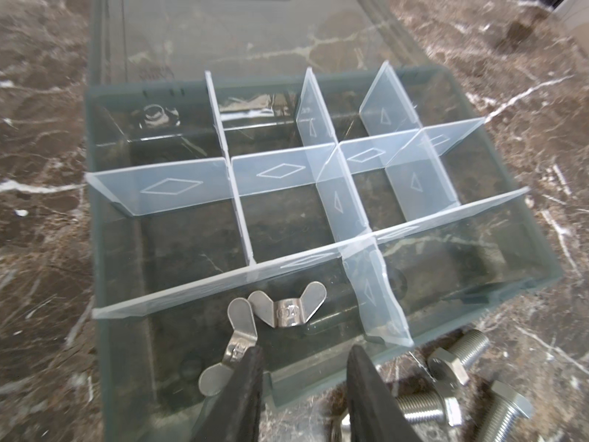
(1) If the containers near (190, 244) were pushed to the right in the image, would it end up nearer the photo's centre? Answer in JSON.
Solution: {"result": "yes"}
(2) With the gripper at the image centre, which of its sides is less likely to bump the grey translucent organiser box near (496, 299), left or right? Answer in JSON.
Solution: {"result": "left"}
